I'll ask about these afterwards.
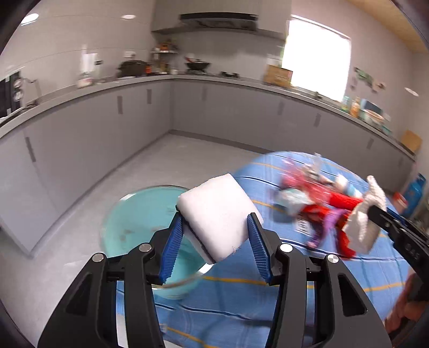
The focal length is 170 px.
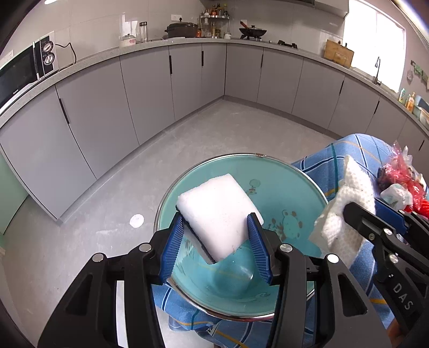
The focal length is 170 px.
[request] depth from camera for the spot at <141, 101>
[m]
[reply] 0.92 metres
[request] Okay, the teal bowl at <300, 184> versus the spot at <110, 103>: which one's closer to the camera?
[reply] the teal bowl at <300, 184>
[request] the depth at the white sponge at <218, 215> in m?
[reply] 0.11 metres
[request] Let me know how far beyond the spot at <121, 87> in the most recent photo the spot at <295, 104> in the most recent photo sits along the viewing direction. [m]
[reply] 0.70 metres
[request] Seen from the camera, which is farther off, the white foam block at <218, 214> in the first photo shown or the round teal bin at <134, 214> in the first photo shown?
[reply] the round teal bin
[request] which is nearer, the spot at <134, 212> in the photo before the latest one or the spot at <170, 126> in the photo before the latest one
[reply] the spot at <134, 212> in the photo before the latest one
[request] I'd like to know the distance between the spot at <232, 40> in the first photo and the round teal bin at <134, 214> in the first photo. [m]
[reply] 2.35 metres
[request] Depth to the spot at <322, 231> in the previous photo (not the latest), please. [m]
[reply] 0.23 metres
